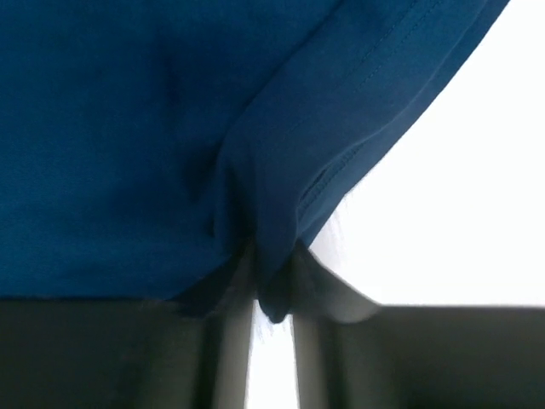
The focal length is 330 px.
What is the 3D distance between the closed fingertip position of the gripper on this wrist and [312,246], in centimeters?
2.4

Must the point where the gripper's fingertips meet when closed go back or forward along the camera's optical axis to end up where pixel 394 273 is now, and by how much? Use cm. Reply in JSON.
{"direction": "forward", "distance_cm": 2.1}

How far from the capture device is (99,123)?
0.125 metres

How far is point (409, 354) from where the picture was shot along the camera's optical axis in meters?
0.031

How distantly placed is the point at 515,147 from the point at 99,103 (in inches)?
7.31

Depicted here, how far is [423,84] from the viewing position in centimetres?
12.9

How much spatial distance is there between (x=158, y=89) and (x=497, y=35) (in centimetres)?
14.7

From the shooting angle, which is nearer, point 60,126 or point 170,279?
point 60,126

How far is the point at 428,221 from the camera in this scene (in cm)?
16.5

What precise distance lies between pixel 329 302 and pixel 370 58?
9.1cm

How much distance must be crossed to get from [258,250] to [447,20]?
0.112m

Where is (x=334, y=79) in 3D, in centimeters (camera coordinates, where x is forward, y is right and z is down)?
(12.2, 2.2, -4.8)

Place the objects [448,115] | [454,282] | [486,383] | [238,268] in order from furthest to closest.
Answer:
[454,282] > [448,115] > [238,268] > [486,383]

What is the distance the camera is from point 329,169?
0.437 ft

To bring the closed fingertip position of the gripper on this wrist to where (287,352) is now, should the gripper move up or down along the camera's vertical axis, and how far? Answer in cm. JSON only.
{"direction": "down", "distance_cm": 5.9}

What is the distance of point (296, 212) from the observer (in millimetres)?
128

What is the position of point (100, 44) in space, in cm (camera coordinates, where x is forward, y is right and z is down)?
(11.4, -6.0, -5.7)

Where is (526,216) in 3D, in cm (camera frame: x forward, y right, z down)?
(16.9, 13.0, 0.4)

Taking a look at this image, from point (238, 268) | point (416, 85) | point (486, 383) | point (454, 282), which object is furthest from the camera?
point (454, 282)

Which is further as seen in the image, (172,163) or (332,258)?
(332,258)

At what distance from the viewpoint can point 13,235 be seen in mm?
136

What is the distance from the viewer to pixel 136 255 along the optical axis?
0.485ft

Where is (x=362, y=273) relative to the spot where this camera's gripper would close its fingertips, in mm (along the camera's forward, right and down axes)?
(19, 47, 15)

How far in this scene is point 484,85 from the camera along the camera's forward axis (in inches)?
5.90

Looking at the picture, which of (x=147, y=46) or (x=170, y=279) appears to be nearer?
(x=147, y=46)

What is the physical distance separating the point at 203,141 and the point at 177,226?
0.039 meters

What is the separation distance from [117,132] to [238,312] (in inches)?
3.47
